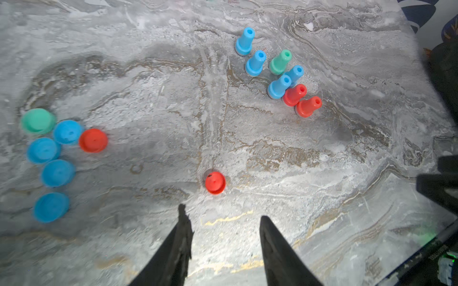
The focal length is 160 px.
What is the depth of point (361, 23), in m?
0.334
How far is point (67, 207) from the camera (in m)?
0.169
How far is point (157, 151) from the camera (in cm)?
20.0
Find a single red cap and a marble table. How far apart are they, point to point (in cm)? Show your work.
Single red cap: pixel (215, 182), depth ≈ 20.5 cm
Marble table: pixel (148, 87), depth ≈ 21.4 cm
Offset in the image plane ≈ 14.7 cm
Depth offset = 21.4 - 20.5 = 0.9 cm
Distance = √(offset in the image plane² + depth offset²) = √(14.7² + 0.9²) = 14.7 cm
